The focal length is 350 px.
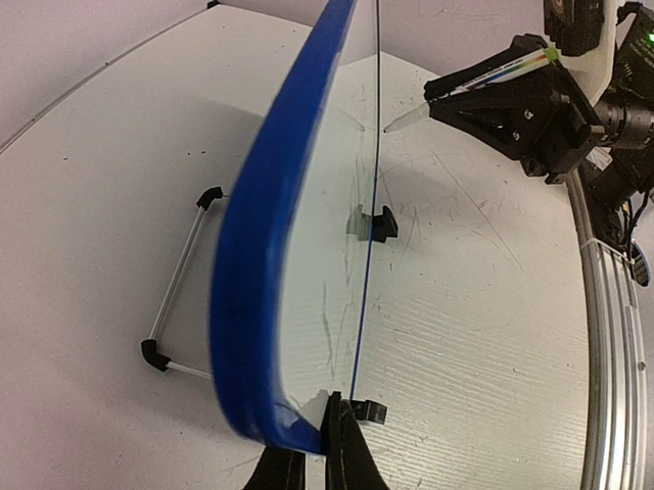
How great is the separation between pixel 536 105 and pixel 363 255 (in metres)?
0.18

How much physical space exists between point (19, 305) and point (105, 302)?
8.3 cm

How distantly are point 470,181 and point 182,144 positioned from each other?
0.34 m

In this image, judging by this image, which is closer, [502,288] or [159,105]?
[502,288]

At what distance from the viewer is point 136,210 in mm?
281

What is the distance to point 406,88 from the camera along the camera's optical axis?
0.49m

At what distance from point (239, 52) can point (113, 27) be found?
21.4 centimetres

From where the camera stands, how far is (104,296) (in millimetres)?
233

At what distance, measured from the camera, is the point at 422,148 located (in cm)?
41.3

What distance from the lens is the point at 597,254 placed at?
367 mm

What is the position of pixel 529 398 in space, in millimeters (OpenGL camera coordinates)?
(192, -146, -253)

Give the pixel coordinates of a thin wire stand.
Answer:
(173,283)

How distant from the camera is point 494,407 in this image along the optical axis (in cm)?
24.5

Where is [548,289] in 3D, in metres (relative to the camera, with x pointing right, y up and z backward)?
(0.257, -0.057, -0.329)

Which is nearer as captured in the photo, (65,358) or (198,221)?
(65,358)

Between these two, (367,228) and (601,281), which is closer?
(367,228)

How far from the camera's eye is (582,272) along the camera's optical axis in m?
0.36

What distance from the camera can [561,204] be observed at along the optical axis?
0.42 meters
